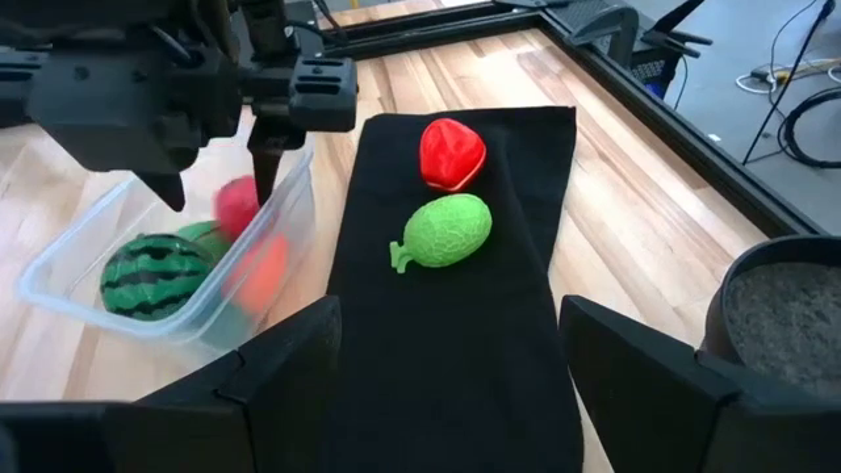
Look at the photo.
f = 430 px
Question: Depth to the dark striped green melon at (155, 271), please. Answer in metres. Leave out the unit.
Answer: 0.246

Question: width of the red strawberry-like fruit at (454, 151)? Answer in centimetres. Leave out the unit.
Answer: 5.4

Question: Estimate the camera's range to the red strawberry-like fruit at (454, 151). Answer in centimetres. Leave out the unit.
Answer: 35.9

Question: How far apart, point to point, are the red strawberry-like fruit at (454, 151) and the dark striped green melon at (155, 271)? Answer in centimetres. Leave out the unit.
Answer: 23.3

